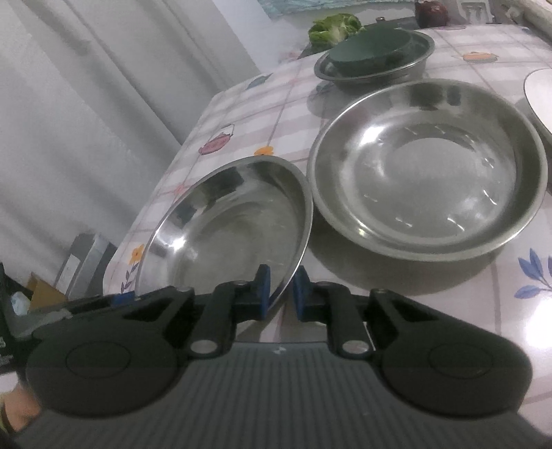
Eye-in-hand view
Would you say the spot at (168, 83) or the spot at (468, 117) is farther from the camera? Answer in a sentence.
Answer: In this photo, of the spot at (168, 83) and the spot at (468, 117), the more distant one is the spot at (168, 83).
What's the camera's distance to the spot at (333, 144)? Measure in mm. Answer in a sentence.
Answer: The distance from the camera to the spot at (333, 144) is 227 mm.
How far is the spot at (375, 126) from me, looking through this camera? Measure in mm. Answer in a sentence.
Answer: The camera sees the spot at (375, 126) at a depth of 236 mm.
